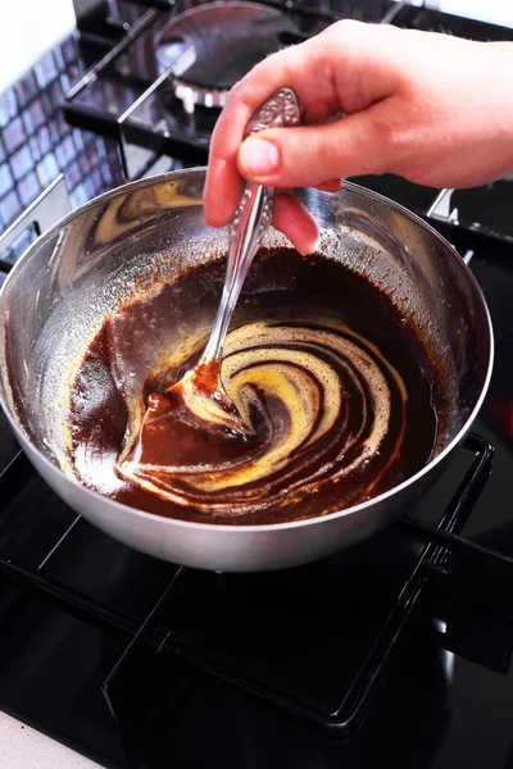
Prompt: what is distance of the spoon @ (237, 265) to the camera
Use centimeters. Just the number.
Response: 60.0

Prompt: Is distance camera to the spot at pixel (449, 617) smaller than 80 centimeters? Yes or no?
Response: yes

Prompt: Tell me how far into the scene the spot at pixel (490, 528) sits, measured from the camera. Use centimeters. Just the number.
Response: 60.5

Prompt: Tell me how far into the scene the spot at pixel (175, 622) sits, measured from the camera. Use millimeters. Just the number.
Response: 577

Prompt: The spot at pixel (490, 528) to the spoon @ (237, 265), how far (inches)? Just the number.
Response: 6.2

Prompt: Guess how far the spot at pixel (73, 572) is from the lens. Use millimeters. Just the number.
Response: 594

